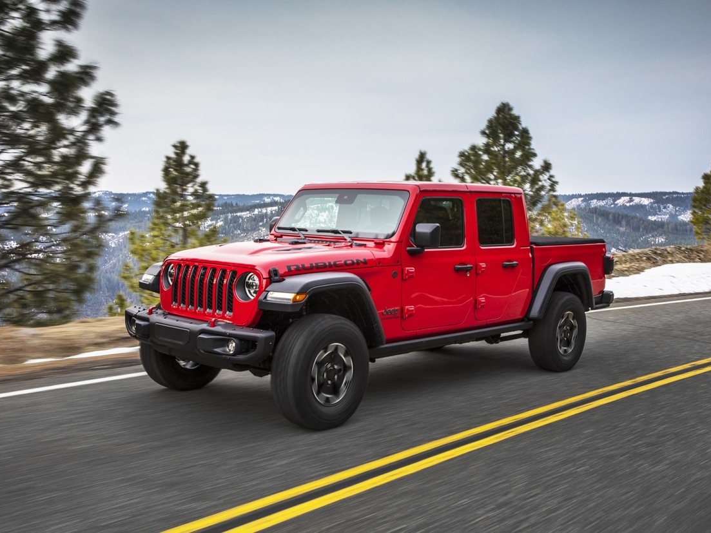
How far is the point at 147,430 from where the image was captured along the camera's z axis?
5196 mm

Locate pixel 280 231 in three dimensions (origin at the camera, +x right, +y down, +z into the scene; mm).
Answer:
(-717, -331, 6689)

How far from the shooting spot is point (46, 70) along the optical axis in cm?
1019

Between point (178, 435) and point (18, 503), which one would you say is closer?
point (18, 503)

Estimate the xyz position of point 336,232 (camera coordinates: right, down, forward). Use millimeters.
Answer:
(-172, -305, 6271)

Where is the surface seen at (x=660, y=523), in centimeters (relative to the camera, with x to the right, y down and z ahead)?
(163, 137, 374)

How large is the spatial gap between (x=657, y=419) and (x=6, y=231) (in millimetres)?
8712

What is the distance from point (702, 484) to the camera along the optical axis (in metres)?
4.28

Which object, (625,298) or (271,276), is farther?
(625,298)

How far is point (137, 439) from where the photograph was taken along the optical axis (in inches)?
197

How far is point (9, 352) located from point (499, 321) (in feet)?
17.3

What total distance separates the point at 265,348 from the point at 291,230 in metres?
1.91

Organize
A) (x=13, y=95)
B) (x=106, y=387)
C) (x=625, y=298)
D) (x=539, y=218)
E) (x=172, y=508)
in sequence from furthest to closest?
1. (x=539, y=218)
2. (x=625, y=298)
3. (x=13, y=95)
4. (x=106, y=387)
5. (x=172, y=508)

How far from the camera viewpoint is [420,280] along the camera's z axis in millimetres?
6027

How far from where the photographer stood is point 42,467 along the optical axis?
4414 millimetres

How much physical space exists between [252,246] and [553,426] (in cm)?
282

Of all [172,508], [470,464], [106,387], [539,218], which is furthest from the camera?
[539,218]

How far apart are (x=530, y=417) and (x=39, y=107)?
8209 mm

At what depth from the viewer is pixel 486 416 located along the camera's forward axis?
575 cm

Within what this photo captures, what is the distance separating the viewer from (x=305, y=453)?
4772mm

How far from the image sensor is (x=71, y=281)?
34.0 ft

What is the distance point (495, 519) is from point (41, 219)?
8559 mm

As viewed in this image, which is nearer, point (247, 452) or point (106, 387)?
point (247, 452)
